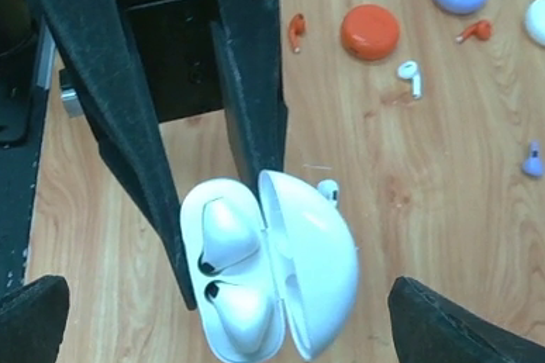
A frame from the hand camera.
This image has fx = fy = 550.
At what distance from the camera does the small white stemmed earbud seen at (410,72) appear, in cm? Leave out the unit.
45.5

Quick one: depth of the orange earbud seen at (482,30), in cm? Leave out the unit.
47.7

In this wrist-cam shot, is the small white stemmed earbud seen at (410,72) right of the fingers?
yep

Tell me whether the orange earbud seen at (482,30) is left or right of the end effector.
right

